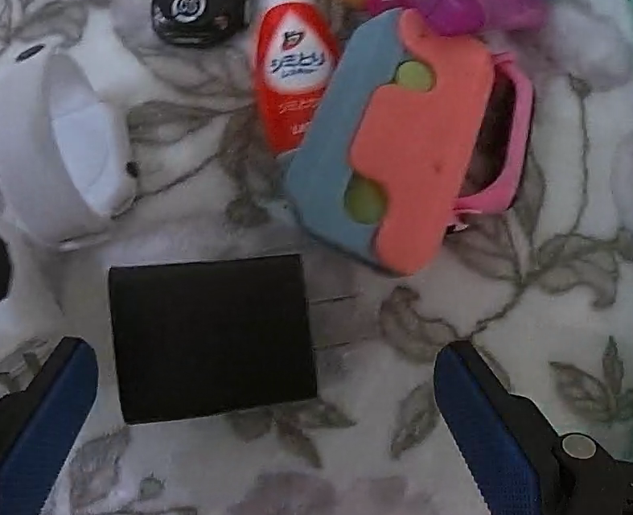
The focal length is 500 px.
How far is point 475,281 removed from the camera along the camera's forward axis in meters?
0.152

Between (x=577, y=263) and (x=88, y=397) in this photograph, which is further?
(x=577, y=263)

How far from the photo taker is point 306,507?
0.462 feet

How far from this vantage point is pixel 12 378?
14.3 cm

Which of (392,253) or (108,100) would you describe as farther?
(108,100)

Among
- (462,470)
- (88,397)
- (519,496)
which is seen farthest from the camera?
(462,470)

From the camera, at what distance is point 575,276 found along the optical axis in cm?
15.2

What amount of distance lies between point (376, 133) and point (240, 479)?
0.109m

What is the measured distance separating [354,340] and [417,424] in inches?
1.31

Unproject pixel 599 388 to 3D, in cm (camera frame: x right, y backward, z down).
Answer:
(9.8, -14.7, 4.7)

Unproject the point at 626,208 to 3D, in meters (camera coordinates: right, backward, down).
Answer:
(0.114, -0.156, -0.015)

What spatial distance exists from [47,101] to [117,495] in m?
0.124

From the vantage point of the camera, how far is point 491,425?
0.289 feet

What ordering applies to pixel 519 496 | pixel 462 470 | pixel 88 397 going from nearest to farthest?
1. pixel 519 496
2. pixel 88 397
3. pixel 462 470

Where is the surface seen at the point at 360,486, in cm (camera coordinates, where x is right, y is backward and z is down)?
(1.5, -14.2, 7.1)

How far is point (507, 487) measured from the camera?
79 mm

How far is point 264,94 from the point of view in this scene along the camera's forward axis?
146 millimetres

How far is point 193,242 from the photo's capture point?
152mm

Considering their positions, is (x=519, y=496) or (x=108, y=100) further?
(x=108, y=100)

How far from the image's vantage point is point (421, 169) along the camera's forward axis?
120 mm

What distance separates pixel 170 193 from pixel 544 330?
0.428ft

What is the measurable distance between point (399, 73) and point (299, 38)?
38 mm

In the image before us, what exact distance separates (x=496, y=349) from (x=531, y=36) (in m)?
0.116
